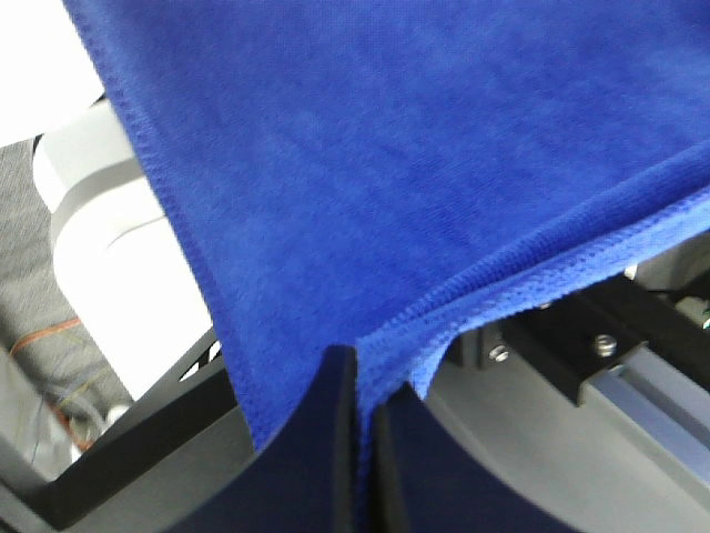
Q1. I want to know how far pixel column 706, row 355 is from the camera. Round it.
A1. Approx. 27 centimeters

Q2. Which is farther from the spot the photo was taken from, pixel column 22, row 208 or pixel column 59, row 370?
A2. Pixel column 59, row 370

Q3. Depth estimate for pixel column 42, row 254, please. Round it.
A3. Approx. 102 centimeters

